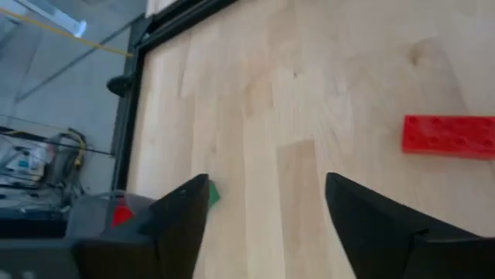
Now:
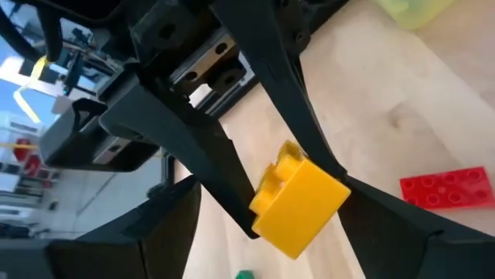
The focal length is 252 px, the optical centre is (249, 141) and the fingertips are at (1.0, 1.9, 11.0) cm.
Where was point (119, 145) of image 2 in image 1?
out of view
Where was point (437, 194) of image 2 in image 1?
[441, 135]
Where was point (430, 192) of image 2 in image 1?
[434, 133]
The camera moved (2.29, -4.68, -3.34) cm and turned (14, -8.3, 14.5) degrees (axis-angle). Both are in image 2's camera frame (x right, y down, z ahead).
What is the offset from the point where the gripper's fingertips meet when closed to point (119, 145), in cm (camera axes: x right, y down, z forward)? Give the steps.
Match in image 1: out of view, so can't triangulate
Depth by eye: about 13.1 cm
Right of the camera = (x - centre x) * depth / focal length = (119 - 249) * 13.1 / 252 = -6.8 cm
Down from the camera = (y - centre y) * depth / focal length = (145 - 141) * 13.1 / 252 = 0.2 cm
Offset = (right, down, depth) - fingertips = (-6.8, 0.2, 13.1) - (1.0, 1.9, 11.0) = (-7.8, -1.7, 2.1) cm
Between the fingers? no
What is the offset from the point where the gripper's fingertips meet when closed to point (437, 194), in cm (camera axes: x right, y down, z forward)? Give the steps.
Match in image 1: (441, 135)
Lens distortion: small
Without the rotation = (441, 135) rotated by (-14, 8.3, -14.5) degrees = (505, 140)
Disparity in x = 505 - 437 = 68 px
Pixels from centre = 505 - 249 = 256 px
Depth = (focal length * move right - pixels from centre * move ahead) / disparity = (252 * 2.29 - 256 * (-3.34)) / 68 = (577.08 - (-855.04)) / 68 = 1432.12 / 68 = 21.1 cm
Right of the camera: about 16.0 cm
Down from the camera: about 4.4 cm
Offset = (right, down, depth) - fingertips = (16.0, 4.4, 21.1) - (1.0, 1.9, 11.0) = (15.0, 2.5, 10.1) cm
Between the fingers? no
